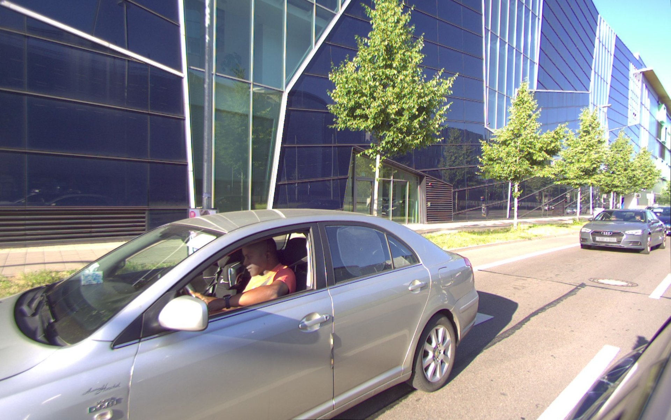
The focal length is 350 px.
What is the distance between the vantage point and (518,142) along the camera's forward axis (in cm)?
1676

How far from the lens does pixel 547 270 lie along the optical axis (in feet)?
25.0

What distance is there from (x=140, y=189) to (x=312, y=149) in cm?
645

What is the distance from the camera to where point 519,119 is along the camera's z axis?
16.2m

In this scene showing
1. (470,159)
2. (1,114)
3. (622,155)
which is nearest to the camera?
(1,114)

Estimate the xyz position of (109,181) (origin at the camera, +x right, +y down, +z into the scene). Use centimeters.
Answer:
(-612, -64, 956)

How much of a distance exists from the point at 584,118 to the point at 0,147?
29.0m

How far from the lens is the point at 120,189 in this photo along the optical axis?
976 centimetres

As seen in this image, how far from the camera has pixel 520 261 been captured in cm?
888

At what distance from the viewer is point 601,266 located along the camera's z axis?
762cm

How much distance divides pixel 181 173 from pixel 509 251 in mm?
10401

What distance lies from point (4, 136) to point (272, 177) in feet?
23.8

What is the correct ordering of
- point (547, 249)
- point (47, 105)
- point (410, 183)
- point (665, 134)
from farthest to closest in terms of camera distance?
point (665, 134) > point (410, 183) > point (547, 249) > point (47, 105)

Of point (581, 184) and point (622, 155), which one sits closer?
point (581, 184)

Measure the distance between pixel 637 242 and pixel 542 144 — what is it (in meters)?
6.35

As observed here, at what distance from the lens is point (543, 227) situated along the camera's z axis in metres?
18.6

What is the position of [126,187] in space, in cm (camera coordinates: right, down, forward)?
(-580, -49, 984)

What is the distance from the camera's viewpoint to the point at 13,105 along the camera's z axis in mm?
8280

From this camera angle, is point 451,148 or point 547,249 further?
point 451,148

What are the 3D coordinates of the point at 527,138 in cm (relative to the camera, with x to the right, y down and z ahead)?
(892, -296, 1573)

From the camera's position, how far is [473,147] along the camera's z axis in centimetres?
2235

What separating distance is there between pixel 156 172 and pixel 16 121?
3.24 m

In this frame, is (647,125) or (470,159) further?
(647,125)
